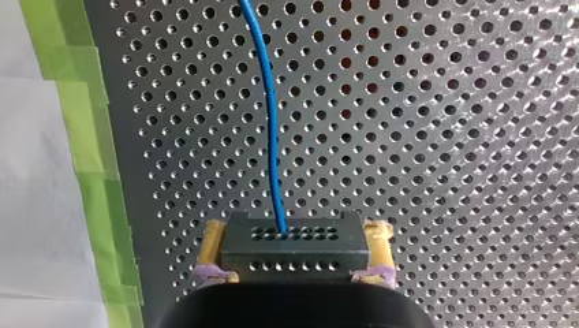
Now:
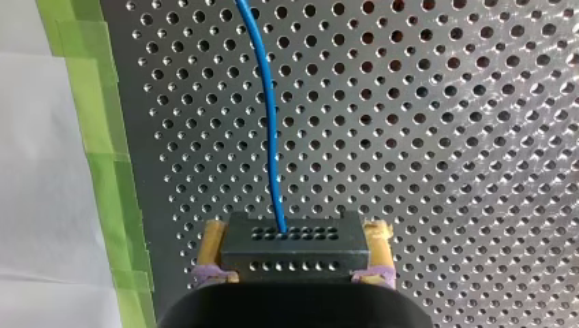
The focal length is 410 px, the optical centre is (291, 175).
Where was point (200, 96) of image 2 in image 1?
[188, 116]
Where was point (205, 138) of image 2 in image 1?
[193, 156]
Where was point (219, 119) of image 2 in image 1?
[206, 138]
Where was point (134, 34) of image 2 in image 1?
[124, 59]
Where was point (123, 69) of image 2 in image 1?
[113, 91]
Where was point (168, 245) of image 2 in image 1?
[157, 259]
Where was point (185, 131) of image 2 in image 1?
[173, 150]
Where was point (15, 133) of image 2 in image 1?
[6, 154]
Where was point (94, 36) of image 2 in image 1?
[85, 60]
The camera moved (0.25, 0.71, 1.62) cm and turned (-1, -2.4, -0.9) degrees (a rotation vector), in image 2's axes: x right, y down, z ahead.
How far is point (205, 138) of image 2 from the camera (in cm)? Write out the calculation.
Match in image 1: (193, 156)
Lens distortion: small
With the camera's turn undone = (193, 156) rotated by (1, 2.4, 0.9) degrees = (211, 148)
Parallax in y = 148 - 138 = 10 px
Pixels from centre = 148 - 175 = -27 px
Depth = (focal length * move down - pixels from centre * move ahead) / parallax = (410 * 0.71 - (-27) * 1.62) / 10 = (291.1 - (-43.74)) / 10 = 334.84 / 10 = 33.5 cm
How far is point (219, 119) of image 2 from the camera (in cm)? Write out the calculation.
Match in image 1: (206, 138)
Lens distortion: small
With the camera's turn undone = (206, 138) rotated by (1, 2.4, 0.9) degrees = (224, 130)
Parallax in y = 130 - 119 = 11 px
Pixels from centre = 130 - 175 = -45 px
Depth = (focal length * move down - pixels from centre * move ahead) / parallax = (410 * 0.71 - (-45) * 1.62) / 11 = (291.1 - (-72.9)) / 11 = 364 / 11 = 33.1 cm
